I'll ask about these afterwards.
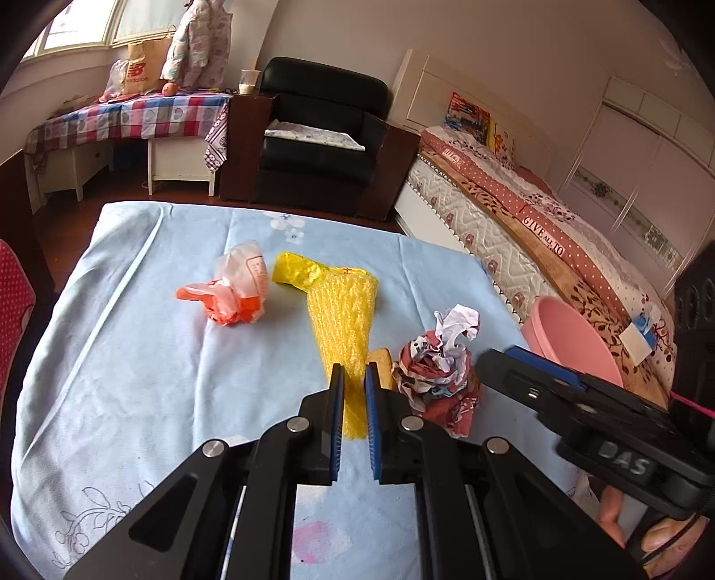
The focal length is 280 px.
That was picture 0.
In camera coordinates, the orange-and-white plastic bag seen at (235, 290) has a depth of 186 millimetres.
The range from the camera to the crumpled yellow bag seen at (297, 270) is 236 millimetres.
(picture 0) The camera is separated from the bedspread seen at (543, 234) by 695 millimetres.
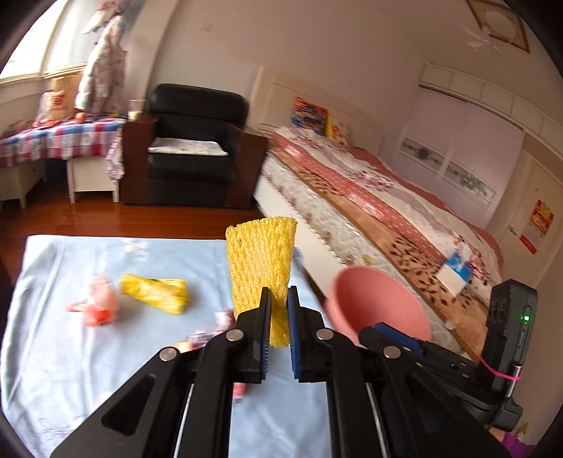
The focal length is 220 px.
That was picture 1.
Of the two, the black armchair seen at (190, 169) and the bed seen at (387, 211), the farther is the black armchair.
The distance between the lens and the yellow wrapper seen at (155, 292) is 243 millimetres.
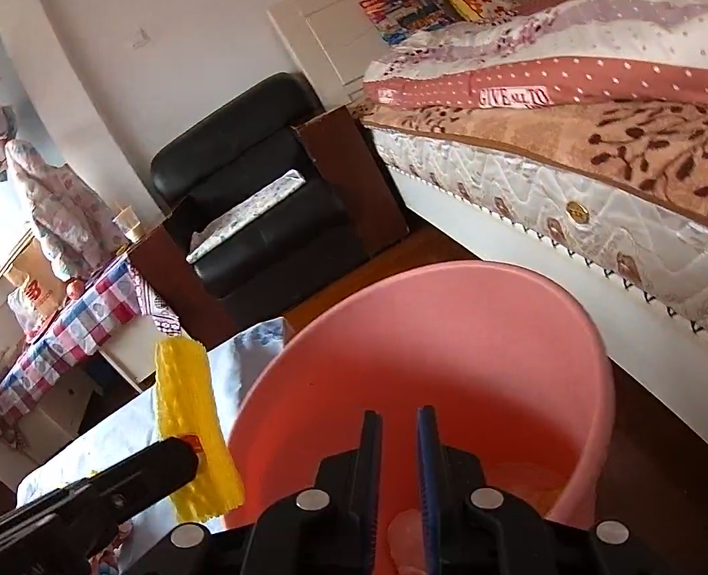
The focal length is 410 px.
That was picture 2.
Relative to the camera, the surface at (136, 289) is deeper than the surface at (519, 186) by 772 millimetres.
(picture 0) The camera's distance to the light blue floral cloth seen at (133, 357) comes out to 152 millimetres.
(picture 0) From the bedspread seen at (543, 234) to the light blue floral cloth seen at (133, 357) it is 959 millimetres.
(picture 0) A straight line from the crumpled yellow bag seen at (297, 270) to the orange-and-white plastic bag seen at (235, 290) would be 65 millimetres long.
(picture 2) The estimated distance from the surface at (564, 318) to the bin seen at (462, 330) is 97 millimetres.
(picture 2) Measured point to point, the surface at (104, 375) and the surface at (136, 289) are 955 millimetres apart.
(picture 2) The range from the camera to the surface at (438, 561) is 64 millimetres.
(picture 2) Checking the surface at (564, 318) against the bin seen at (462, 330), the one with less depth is the surface at (564, 318).
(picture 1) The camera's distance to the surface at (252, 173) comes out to 1397 millimetres.
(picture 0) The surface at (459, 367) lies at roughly 175 millimetres from the camera.
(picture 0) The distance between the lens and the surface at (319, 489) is 140 millimetres.
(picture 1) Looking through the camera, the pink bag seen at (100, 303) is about 183 millimetres away.
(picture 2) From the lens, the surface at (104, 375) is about 1955 millimetres away.
